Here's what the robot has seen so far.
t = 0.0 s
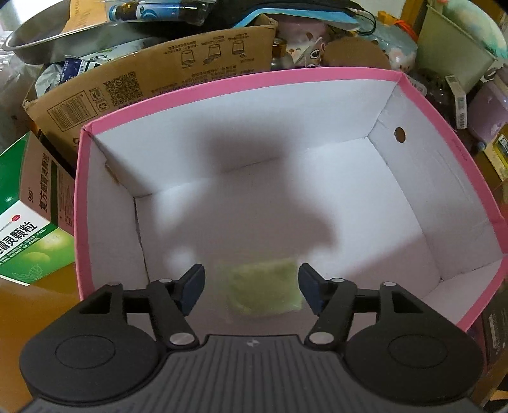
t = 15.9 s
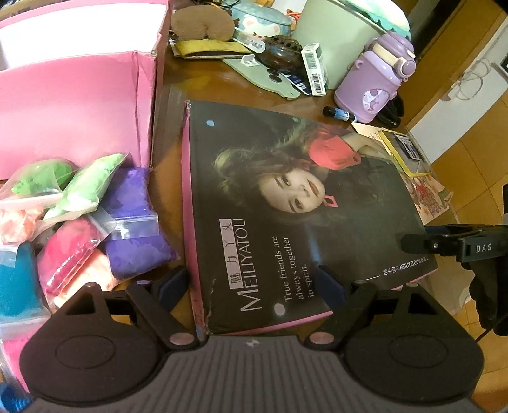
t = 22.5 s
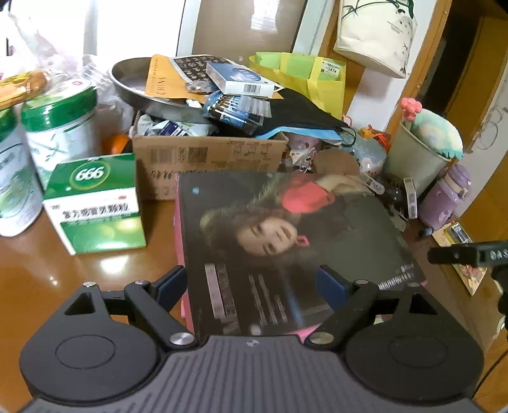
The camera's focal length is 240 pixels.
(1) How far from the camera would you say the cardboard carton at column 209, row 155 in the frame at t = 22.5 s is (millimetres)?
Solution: Around 334 mm
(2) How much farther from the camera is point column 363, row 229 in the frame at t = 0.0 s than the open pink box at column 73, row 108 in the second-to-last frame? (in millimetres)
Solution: 104 mm
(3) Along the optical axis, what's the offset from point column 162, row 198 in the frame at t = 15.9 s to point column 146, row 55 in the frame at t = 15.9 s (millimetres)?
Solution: Around -87 mm
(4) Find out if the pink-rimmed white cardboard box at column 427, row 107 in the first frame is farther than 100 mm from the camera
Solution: Yes
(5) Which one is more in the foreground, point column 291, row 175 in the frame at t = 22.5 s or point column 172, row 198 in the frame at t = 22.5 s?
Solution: Point column 291, row 175 in the frame at t = 22.5 s
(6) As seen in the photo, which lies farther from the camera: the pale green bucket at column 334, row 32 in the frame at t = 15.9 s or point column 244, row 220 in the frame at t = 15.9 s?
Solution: The pale green bucket at column 334, row 32 in the frame at t = 15.9 s
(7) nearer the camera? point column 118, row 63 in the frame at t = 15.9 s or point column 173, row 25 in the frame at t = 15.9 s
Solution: Point column 118, row 63 in the frame at t = 15.9 s
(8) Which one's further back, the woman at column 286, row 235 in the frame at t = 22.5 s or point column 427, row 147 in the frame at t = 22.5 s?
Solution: Point column 427, row 147 in the frame at t = 22.5 s
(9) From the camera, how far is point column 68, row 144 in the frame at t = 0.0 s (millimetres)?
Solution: Around 171 mm
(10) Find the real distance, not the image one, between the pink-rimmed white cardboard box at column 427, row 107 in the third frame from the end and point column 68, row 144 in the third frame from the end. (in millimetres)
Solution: Around 336 mm
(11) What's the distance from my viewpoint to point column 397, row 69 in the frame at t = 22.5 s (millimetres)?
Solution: Around 503 mm
